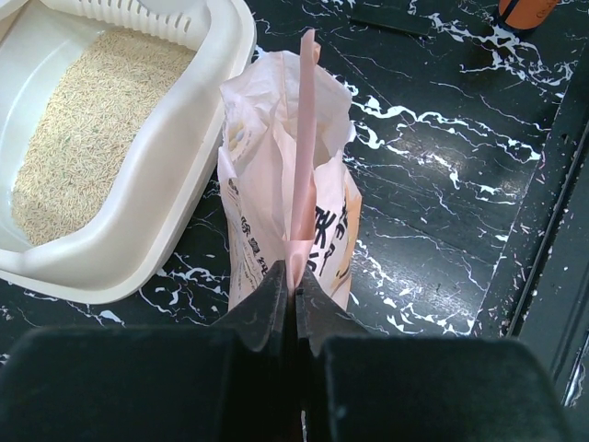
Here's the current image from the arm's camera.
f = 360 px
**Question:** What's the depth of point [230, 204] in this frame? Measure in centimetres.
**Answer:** 18.7 centimetres

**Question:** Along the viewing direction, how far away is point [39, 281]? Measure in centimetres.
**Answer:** 29.3 centimetres

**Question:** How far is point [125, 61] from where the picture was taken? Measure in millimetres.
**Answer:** 462 millimetres

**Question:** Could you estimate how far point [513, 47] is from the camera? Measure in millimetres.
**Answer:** 438 millimetres

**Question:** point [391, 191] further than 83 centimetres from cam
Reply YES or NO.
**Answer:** NO

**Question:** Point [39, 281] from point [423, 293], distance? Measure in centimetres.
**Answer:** 36.4 centimetres

